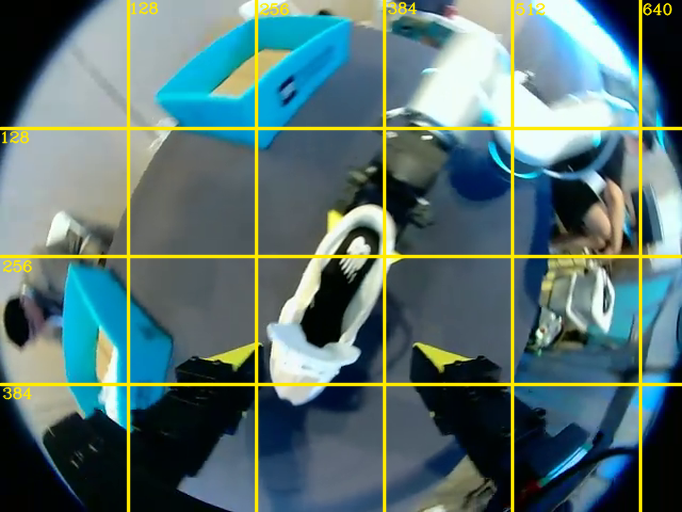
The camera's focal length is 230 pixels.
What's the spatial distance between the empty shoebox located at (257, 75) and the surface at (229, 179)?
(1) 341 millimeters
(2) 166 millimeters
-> (1) 341 millimeters
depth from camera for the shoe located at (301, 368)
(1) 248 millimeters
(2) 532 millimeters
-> (1) 248 millimeters
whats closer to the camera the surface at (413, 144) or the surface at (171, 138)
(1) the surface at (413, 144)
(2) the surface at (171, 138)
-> (1) the surface at (413, 144)
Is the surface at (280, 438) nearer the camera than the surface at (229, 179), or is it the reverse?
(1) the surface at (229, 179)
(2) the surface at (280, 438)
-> (2) the surface at (280, 438)
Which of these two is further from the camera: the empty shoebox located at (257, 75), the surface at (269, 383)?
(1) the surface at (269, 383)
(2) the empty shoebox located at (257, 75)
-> (2) the empty shoebox located at (257, 75)
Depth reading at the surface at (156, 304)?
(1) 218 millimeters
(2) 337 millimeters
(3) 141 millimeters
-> (2) 337 millimeters
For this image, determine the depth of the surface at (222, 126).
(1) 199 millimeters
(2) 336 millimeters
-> (2) 336 millimeters
